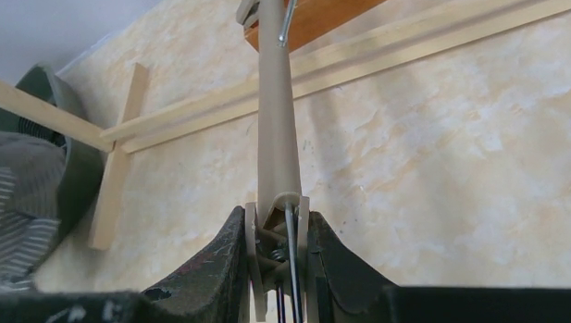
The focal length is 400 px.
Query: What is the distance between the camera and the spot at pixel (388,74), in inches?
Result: 14.2
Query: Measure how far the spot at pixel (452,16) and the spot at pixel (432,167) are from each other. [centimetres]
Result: 11.8
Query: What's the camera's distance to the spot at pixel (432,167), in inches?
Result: 12.0
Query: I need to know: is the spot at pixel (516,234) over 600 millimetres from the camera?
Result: No
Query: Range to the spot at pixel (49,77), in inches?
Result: 25.1
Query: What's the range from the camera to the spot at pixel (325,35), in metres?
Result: 0.425
